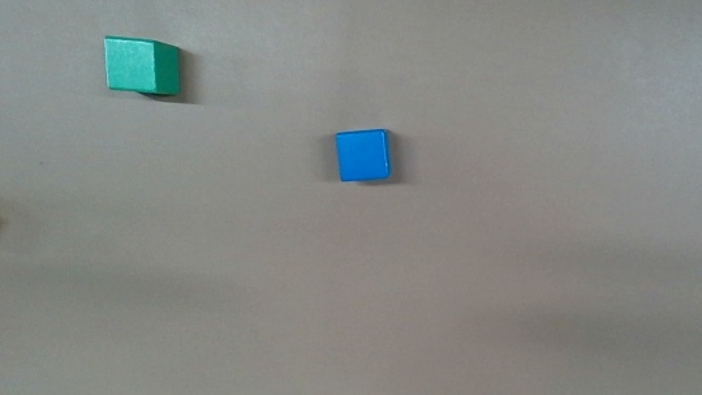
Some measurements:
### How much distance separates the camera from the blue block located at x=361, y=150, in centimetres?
50.4 cm

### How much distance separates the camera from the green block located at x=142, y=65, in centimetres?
48.5 cm

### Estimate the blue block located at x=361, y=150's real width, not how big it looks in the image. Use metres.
0.051 m

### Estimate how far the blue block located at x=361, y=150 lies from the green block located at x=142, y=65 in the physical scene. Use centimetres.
22.6 cm

